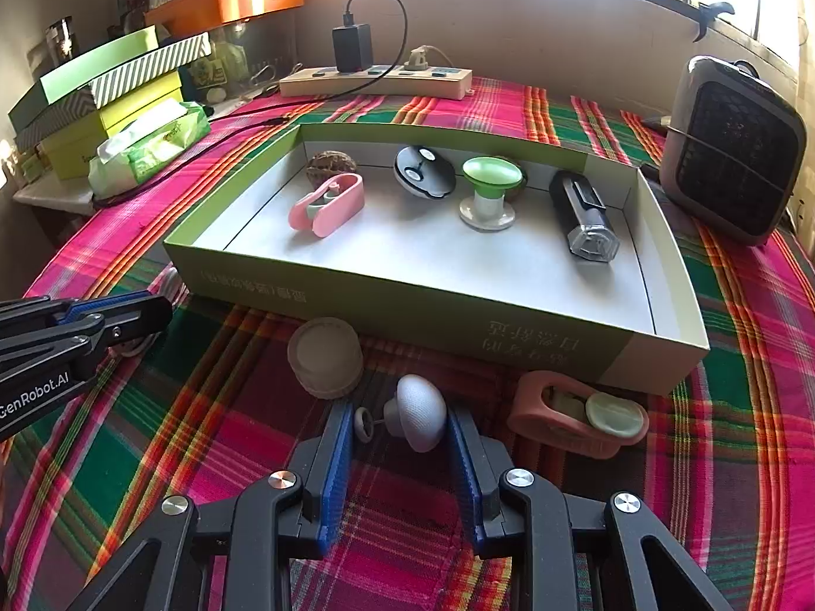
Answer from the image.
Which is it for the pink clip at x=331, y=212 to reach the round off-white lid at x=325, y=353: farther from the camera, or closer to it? closer
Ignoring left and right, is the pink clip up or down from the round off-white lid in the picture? up
